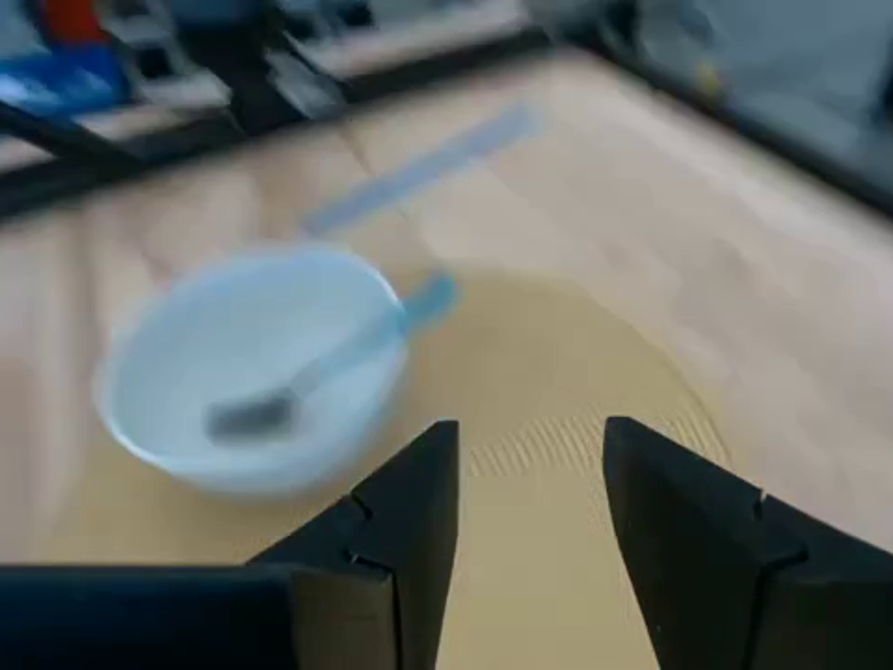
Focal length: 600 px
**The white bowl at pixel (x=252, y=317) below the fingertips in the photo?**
No

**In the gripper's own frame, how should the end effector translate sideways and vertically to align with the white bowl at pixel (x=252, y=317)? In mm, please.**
Left: 142 millimeters, down: 59 millimeters

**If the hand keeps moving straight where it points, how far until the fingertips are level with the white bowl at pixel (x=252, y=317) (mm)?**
Around 241 millimeters

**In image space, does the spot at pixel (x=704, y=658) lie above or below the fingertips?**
Below

